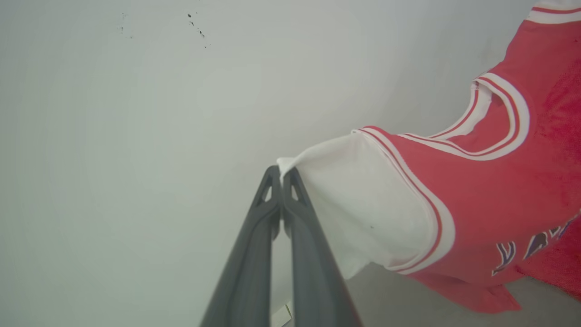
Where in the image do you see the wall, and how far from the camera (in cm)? (x=135, y=113), 31.8 centimetres
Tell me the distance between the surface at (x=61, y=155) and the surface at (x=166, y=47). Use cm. 21.4 centimetres.
